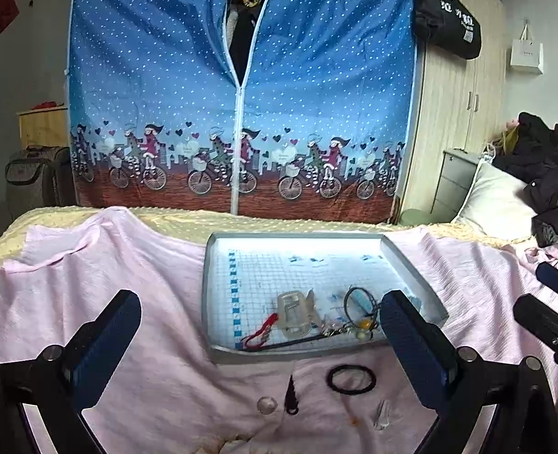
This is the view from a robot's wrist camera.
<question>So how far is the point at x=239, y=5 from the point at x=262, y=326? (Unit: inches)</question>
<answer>About 45 in, straight-line.</answer>
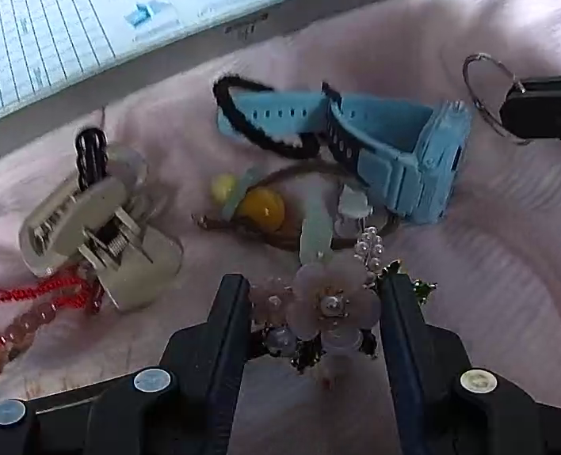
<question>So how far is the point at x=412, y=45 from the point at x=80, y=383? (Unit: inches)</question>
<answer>About 9 in, straight-line.</answer>
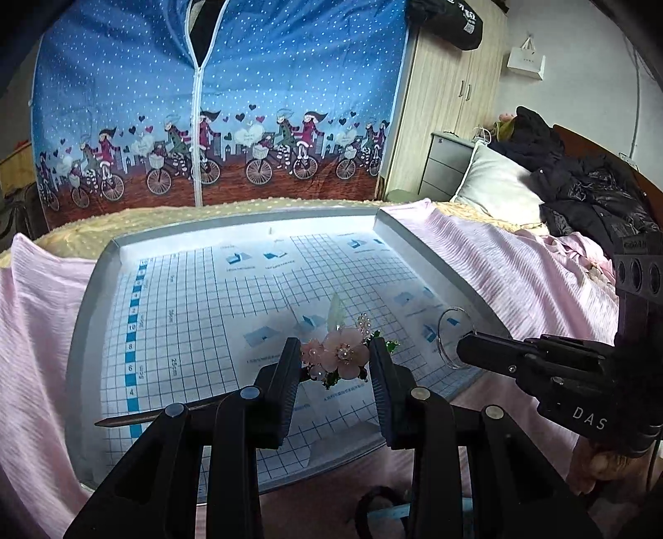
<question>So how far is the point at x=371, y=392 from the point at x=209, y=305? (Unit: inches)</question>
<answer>About 6 in, straight-line.</answer>
